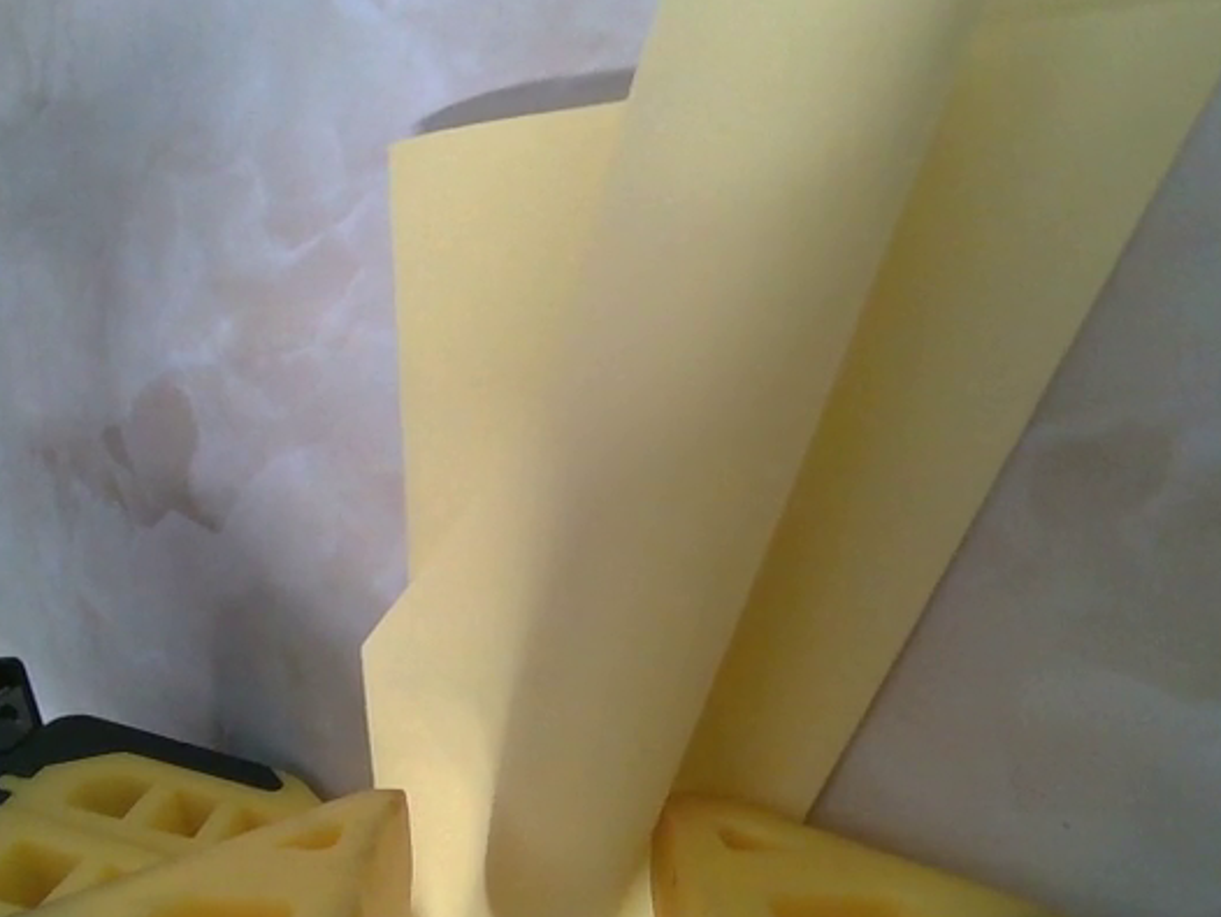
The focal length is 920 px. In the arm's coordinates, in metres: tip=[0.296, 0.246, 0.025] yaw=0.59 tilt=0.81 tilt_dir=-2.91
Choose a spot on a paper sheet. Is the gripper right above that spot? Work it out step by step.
Paper sheet: at (906, 458)
Where the gripper would land: (567, 818)
Error right in the image ≈ 0.029 m
Error up in the image ≈ 0.040 m
Image right, in the arm's axes = (cos(yaw), sin(yaw)) = (cos(0.59), sin(0.59)) = (0.831, 0.556)
Image up, in the arm's axes = (-sin(yaw), cos(yaw)) = (-0.556, 0.831)
Move = error right × image right + error up × image up = 0.029 × (0.831, 0.556) + 0.040 × (-0.556, 0.831) = (0.002, 0.049) m
Goal = tip + move = (0.296, 0.246) + (0.002, 0.049) = (0.298, 0.295) m
Distance to move = √(0.002² + 0.049²) = 0.049 m
Lined up (within 0.02 m)? 0.049 ≥ 0.02, so no
